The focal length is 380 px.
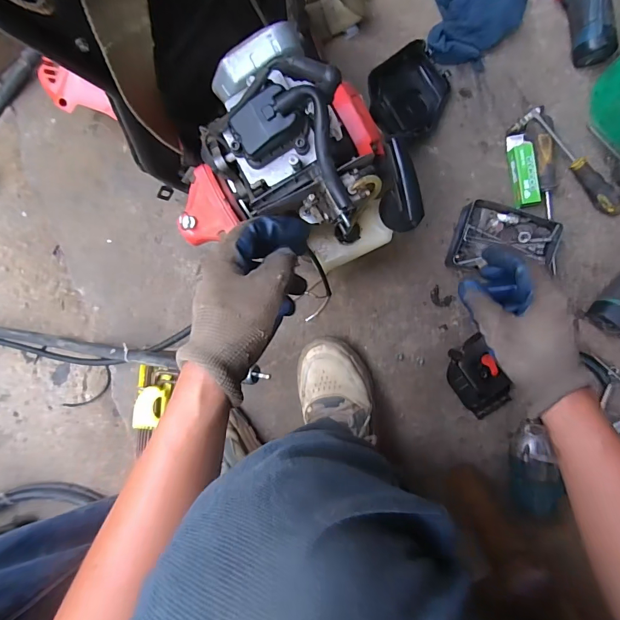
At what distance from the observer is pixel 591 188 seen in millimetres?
549

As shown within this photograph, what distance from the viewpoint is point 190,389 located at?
0.263 metres

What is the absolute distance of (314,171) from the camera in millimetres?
326

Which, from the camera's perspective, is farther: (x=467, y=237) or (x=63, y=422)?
(x=63, y=422)

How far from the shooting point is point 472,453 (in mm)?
582

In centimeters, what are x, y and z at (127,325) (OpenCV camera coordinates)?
(-29.8, 2.5, 62.6)

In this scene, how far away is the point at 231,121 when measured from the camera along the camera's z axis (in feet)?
1.002

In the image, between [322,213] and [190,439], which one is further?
[322,213]

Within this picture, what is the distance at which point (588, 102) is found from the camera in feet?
1.842

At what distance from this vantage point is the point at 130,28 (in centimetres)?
30.5

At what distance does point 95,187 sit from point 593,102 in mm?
765

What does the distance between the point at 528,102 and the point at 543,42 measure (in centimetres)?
9.0

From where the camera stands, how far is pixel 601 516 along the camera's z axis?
295 mm

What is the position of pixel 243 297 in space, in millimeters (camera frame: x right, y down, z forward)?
(-47, -9, 271)

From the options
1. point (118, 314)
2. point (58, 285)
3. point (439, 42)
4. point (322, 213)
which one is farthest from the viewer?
point (58, 285)

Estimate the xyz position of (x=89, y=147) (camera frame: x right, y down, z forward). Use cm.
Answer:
(-35.7, -26.4, 62.1)

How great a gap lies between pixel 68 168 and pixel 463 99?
0.632m

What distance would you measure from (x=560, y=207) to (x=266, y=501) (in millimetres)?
616

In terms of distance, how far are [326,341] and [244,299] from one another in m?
0.305

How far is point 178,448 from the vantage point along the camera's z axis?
0.255 m

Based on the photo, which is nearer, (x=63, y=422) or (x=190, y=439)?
(x=190, y=439)

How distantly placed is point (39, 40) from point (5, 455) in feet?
2.920

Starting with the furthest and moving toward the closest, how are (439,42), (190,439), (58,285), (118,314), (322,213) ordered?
(58,285) → (118,314) → (439,42) → (322,213) → (190,439)
